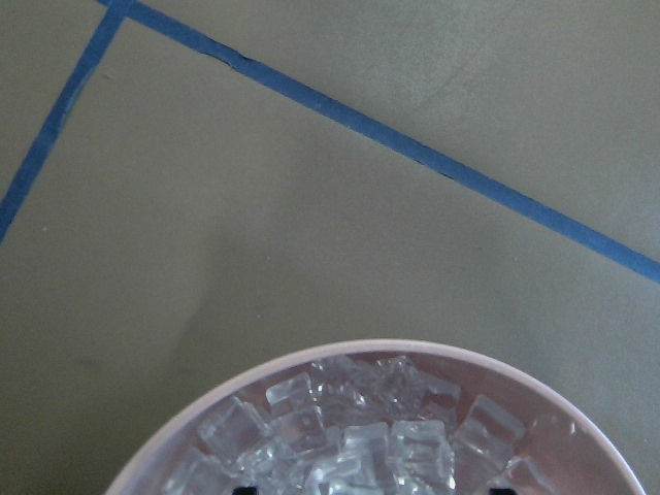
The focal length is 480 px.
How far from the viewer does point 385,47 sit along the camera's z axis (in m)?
0.255

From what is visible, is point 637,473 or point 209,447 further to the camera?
point 637,473

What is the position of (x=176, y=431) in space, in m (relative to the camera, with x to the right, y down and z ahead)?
(-0.048, 0.057, 0.147)

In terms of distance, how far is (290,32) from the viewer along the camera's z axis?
0.251 m

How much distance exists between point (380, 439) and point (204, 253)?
124mm

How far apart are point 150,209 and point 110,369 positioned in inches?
3.26

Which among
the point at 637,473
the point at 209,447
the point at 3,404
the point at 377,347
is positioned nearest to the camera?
the point at 377,347

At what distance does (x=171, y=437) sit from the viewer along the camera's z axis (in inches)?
5.83

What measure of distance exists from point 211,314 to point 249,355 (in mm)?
28

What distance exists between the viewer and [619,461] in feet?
0.514

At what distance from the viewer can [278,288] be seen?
24.7 centimetres

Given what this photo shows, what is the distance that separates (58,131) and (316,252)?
144 millimetres

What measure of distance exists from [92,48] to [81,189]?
7.2 cm

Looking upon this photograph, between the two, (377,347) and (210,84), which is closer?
(377,347)

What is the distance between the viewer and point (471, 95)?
0.257 metres

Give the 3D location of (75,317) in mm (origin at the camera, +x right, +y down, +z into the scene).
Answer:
(-128, 36, 239)

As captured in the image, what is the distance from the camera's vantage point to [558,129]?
0.854ft

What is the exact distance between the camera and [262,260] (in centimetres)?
24.7

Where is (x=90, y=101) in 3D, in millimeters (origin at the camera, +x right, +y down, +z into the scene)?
(-123, -74, 243)

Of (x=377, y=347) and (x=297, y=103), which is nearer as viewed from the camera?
(x=377, y=347)

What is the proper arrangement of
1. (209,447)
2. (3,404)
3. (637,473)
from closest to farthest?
1. (209,447)
2. (3,404)
3. (637,473)

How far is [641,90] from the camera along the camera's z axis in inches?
10.43

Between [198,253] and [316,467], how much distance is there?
0.388 feet
